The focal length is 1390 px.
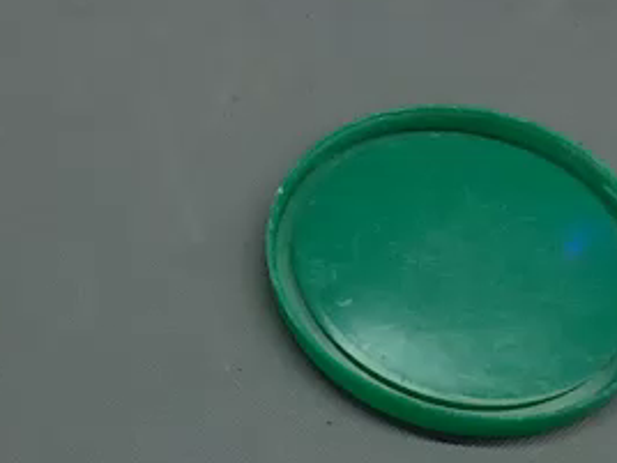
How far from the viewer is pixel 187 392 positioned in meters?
0.279

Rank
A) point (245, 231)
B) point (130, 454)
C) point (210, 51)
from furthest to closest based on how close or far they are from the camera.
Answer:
point (210, 51), point (245, 231), point (130, 454)

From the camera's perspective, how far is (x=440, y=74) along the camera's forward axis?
0.343 m

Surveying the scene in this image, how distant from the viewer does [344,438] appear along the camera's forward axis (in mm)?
275

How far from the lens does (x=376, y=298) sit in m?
0.294

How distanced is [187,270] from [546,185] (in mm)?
84

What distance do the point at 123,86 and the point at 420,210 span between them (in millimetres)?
79

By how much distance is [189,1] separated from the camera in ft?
1.165

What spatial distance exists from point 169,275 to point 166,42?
73 millimetres

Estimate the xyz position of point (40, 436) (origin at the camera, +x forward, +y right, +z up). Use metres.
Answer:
(0.271, -0.052, -0.040)

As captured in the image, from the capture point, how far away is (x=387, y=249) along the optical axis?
11.90 inches

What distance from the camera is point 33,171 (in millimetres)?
314

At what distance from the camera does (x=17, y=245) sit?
0.987 feet

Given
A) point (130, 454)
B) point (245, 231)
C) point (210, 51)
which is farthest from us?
point (210, 51)

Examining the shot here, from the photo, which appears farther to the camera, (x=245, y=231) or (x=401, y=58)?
(x=401, y=58)

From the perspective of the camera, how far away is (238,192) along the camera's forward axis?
0.314m

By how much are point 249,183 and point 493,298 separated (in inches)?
2.42

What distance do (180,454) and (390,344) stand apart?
0.049 meters

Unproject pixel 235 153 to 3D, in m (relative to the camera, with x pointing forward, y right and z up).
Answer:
(0.322, -0.017, 0.018)

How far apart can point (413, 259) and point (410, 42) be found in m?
0.072

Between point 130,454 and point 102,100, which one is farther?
point 102,100

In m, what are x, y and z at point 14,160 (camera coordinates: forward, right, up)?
(0.317, -0.067, 0.016)
